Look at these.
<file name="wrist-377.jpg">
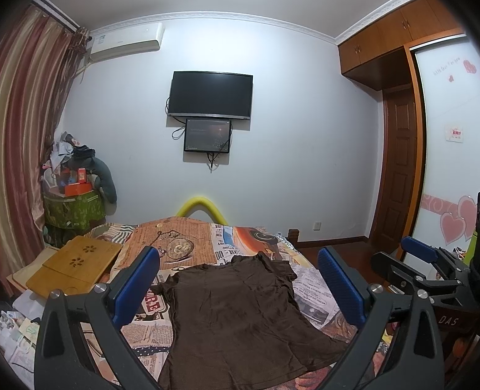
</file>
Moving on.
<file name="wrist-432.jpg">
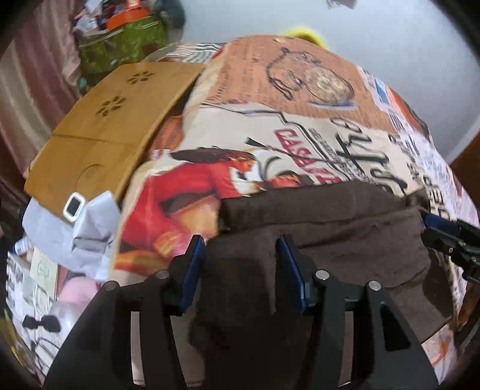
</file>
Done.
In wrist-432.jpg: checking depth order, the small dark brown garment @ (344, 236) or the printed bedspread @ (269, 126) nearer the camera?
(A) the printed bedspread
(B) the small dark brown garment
(B) the small dark brown garment
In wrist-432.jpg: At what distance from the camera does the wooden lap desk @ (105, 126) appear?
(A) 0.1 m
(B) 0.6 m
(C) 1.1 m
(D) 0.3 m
(D) 0.3 m
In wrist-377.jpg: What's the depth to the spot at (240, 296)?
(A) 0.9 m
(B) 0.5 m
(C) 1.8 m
(B) 0.5 m
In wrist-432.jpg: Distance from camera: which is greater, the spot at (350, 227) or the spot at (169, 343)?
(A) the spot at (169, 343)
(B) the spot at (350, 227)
(B) the spot at (350, 227)
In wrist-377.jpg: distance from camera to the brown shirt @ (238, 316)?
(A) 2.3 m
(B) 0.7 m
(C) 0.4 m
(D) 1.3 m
(C) 0.4 m
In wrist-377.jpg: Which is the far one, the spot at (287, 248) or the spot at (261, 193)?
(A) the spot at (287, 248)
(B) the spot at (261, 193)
(B) the spot at (261, 193)
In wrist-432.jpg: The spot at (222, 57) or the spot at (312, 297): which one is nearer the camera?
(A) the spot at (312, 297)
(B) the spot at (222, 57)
(A) the spot at (312, 297)
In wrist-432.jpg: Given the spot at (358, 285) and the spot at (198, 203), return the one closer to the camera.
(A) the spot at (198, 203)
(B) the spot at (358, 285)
(B) the spot at (358, 285)
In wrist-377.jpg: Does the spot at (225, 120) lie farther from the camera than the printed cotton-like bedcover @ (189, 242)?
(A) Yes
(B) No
(A) Yes
